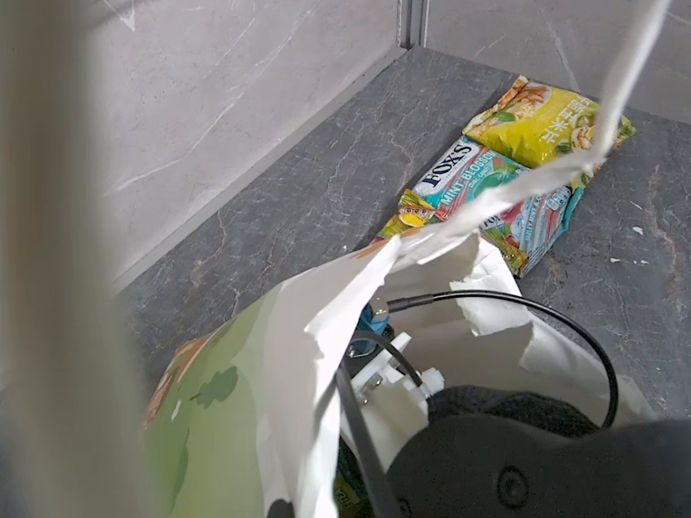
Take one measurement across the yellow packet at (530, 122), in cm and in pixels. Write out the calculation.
Actual size ≈ 11.1 cm
Edge pixels: (490, 109), (591, 143)
Size in pixels = √((591 - 490)² + (143 - 109)²) = 107 px
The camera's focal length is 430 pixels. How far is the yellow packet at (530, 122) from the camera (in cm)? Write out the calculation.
Depth = focal length × actual size / size in pixels = 430 × 11.1 / 107 = 44.6 cm
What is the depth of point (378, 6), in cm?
64.0
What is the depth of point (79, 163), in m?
0.42
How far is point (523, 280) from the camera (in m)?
0.42
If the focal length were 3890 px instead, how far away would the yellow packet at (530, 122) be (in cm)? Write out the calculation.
Depth = focal length × actual size / size in pixels = 3890 × 11.1 / 107 = 403.5 cm
